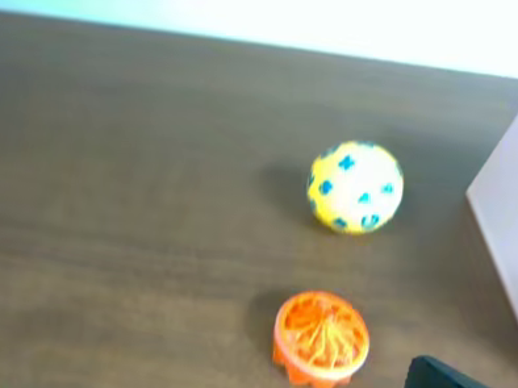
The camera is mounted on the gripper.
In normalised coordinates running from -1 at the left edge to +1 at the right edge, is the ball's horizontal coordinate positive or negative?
positive
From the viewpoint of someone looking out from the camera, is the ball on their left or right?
right
